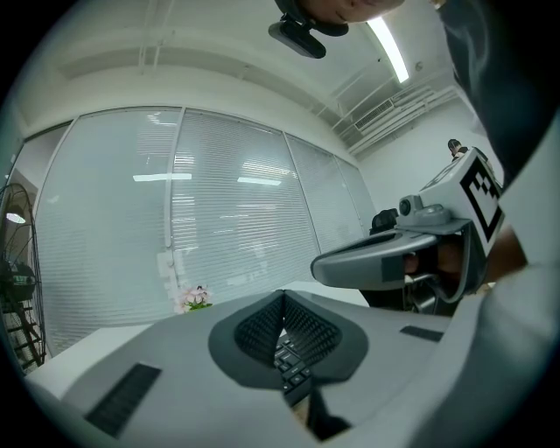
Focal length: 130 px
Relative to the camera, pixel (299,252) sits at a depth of 97 centimeters.
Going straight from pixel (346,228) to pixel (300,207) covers 69 centimeters.
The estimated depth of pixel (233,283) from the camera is 67 centimeters.
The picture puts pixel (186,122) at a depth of 77 centimeters.
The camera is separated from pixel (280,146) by 127 centimeters.
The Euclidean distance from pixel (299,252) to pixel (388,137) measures 304 centimeters.
